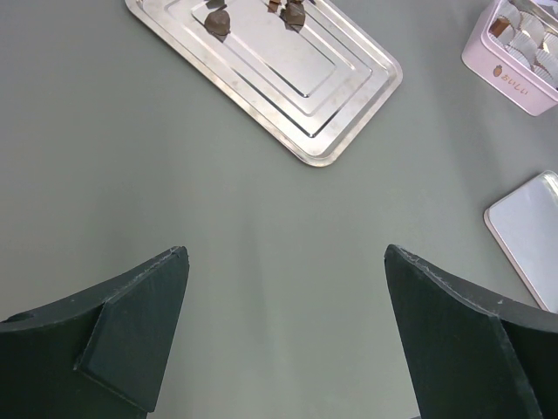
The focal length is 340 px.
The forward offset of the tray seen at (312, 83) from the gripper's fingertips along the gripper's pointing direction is 36.5 cm.
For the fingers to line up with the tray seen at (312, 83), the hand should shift 3.6 cm right.
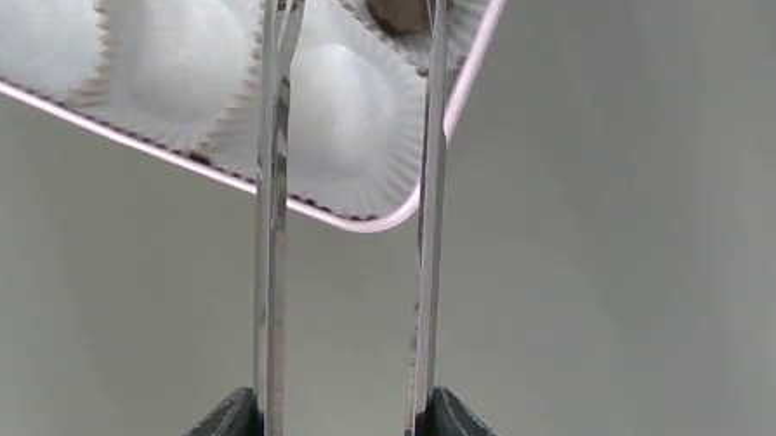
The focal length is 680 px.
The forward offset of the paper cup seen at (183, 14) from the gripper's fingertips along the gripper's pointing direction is 15.8 cm.
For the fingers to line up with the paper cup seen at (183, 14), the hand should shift 5.9 cm left.
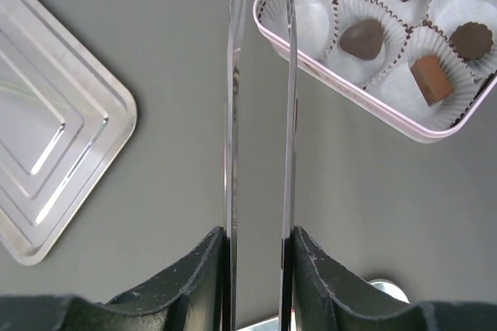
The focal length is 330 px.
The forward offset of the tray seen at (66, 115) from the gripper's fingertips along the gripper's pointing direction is 23.6 cm.
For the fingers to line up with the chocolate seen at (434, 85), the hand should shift 13.1 cm right.
